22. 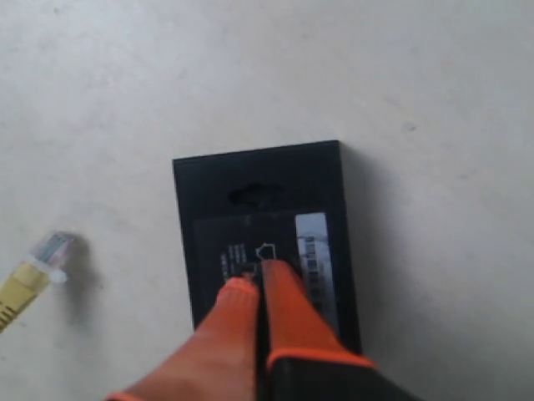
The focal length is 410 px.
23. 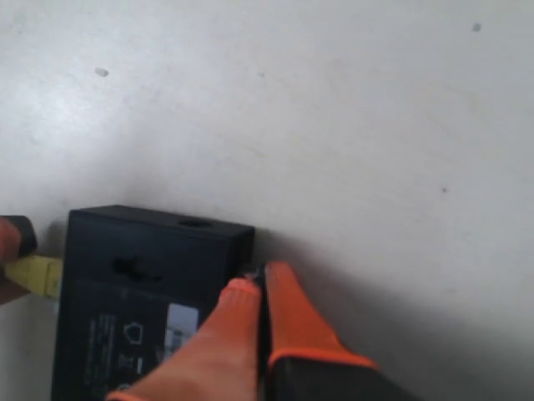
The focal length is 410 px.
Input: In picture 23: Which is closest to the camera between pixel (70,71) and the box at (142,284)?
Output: box at (142,284)
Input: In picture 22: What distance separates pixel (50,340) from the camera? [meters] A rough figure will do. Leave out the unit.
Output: 0.15
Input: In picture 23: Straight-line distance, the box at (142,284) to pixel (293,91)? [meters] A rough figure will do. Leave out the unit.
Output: 0.07
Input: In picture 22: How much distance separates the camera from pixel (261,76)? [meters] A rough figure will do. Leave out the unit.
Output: 0.13
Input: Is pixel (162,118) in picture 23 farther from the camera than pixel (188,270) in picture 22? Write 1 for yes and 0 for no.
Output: 1
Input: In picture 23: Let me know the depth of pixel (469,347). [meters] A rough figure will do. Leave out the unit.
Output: 0.11
